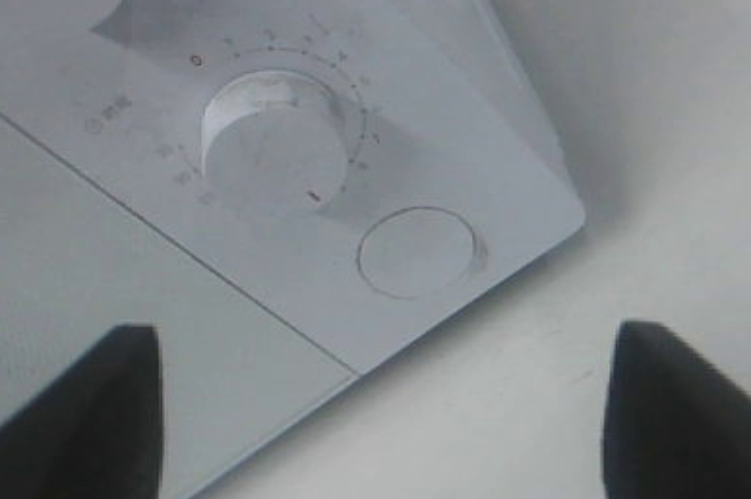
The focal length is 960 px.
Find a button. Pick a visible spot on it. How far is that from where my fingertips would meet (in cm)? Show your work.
Where the fingertips would meet: at (381, 392), depth: about 12.0 cm
Button: at (415, 252), depth: about 28.5 cm
Forward = object depth - fingertip depth = 28.5 - 12.0 = 16.5 cm
Right of the fingertips: about 1.0 cm
Down from the fingertips: about 0.2 cm
Straight-line distance = sqrt(forward^2 + right^2 + down^2) = sqrt(16.5^2 + 1.0^2 + 0.2^2) = 16.5 cm
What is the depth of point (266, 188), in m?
0.244
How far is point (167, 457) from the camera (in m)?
0.323
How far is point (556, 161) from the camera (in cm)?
29.0
